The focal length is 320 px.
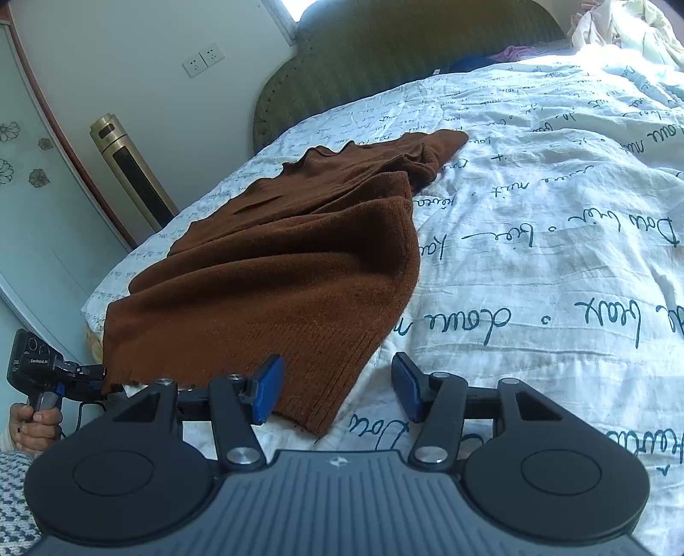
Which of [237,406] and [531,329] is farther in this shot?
[531,329]

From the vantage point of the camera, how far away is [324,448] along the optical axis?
0.459 ft

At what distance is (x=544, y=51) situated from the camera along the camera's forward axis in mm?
920

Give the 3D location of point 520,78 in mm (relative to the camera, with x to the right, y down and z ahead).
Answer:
(369, -420, 466)

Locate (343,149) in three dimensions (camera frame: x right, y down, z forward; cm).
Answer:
(0.9, -22.9, 50.4)

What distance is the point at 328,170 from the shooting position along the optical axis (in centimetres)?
45.1

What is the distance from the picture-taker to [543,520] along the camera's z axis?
0.03 metres

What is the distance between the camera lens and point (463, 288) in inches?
6.74

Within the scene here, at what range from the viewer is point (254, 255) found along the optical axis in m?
0.28

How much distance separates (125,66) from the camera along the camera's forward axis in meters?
0.93

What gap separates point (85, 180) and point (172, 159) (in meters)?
0.46

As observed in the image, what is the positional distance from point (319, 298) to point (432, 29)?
1.63m

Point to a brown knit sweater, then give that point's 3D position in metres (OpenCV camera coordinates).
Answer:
[274, 265], at (-0.050, -0.016, 0.247)

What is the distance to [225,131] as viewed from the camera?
1226mm

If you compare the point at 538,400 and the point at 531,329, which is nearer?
the point at 538,400

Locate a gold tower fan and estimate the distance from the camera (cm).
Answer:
[133, 171], 99.3 cm

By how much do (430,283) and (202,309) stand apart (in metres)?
0.19

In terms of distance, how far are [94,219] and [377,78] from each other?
1.42 m

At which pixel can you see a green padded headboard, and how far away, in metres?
[385, 51], 1.163 metres

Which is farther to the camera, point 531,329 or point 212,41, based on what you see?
point 212,41
